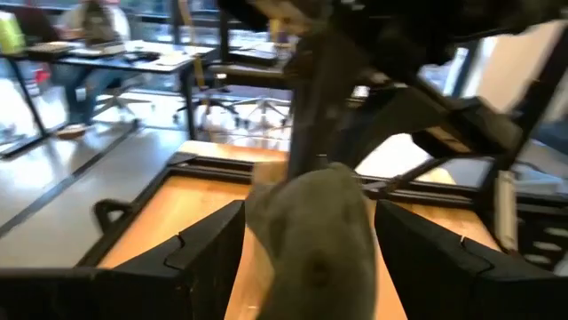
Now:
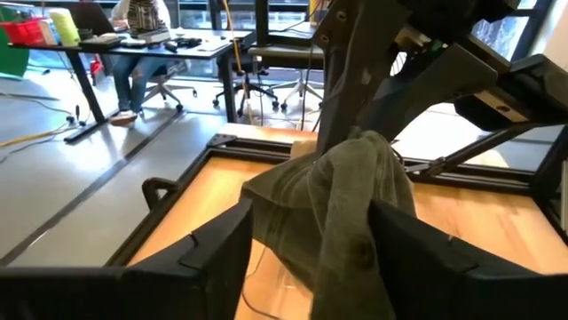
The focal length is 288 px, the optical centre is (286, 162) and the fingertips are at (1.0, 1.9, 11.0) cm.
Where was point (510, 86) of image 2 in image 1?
[457, 122]
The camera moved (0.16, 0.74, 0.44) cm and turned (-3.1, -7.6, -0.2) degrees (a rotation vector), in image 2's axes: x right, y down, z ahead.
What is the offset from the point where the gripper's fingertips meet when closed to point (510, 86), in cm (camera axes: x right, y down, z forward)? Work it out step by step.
In image 1: (457, 122)
Lens distortion: small
Without the rotation = (457, 122) rotated by (3.1, 7.6, 0.2) degrees = (516, 102)
Parallax in y = 102 - 86 = 16 px
Pixels from centre = 102 - 162 = -60 px
Depth = (focal length * move down - pixels from centre * move ahead) / parallax = (288 * 0.74 - (-60) * 0.44) / 16 = (213.12 - (-26.4)) / 16 = 239.52 / 16 = 15.0 cm
Right of the camera: about 11.9 cm
Down from the camera: about -4.0 cm
From the fingertips = (right, down, depth) - fingertips = (11.9, -4.0, 15.0) - (1.0, 1.9, 11.0) = (10.9, -5.9, 4.0) cm
Is that point where the fingertips would close? no
